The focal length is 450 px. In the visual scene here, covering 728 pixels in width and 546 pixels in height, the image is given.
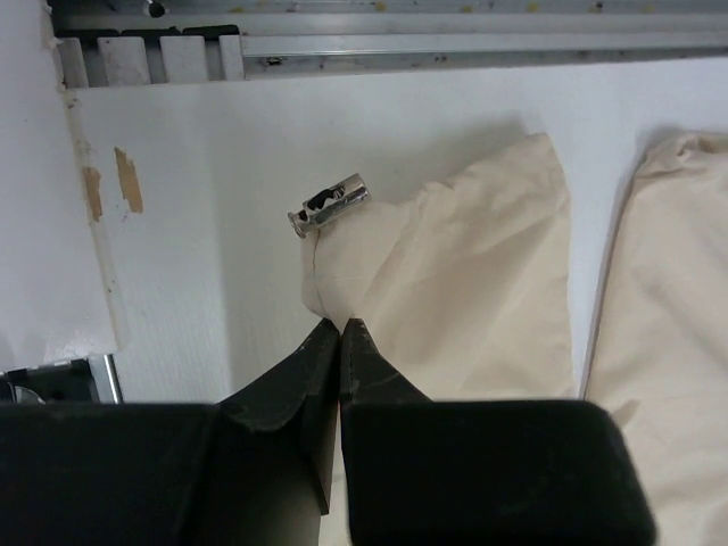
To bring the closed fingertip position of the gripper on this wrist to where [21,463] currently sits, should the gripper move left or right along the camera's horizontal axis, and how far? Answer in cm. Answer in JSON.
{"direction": "left", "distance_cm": 1.8}

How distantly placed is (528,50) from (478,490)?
28.5 centimetres

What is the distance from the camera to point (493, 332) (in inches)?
10.08

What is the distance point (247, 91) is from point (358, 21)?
0.072 metres

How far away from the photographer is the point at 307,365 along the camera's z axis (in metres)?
0.098

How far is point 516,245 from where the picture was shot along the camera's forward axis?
0.817 ft

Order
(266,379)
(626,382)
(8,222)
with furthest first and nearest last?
(626,382) > (8,222) > (266,379)

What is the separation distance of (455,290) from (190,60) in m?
0.182

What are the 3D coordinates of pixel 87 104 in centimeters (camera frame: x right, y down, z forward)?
(-13.2, -8.3, 20.8)

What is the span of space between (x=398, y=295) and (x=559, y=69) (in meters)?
0.166

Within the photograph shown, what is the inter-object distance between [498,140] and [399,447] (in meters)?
0.257

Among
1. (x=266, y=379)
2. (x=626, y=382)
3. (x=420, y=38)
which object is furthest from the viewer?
(x=626, y=382)

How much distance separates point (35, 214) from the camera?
209mm

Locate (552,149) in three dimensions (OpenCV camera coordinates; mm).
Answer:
(105, -74, 251)

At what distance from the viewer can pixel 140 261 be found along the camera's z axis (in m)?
0.225

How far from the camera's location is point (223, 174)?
22.7 cm

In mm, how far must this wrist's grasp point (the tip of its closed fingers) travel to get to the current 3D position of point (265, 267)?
106

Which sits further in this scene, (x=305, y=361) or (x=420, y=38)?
(x=420, y=38)

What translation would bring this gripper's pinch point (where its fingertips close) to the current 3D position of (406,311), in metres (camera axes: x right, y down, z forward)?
(0.027, 0.000, 0.084)

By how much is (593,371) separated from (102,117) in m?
0.333

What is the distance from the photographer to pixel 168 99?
21.5cm

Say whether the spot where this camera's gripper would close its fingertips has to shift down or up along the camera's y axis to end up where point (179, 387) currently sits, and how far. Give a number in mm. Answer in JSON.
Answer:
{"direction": "down", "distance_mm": 43}

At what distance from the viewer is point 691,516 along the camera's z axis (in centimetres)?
36.7

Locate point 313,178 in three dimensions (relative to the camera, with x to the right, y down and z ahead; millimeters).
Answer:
(-29, -54, 238)

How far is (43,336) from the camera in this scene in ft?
0.718

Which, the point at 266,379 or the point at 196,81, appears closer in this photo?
the point at 266,379

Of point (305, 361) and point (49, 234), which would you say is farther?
point (49, 234)
